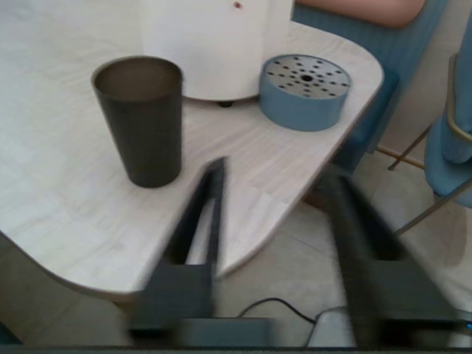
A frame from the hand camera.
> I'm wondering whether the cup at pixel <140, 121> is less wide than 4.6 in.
Yes
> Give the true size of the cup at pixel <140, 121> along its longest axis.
Best guess, 13.2 cm.
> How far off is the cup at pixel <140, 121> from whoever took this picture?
The camera is 28.2 cm from the cup at pixel <140, 121>.
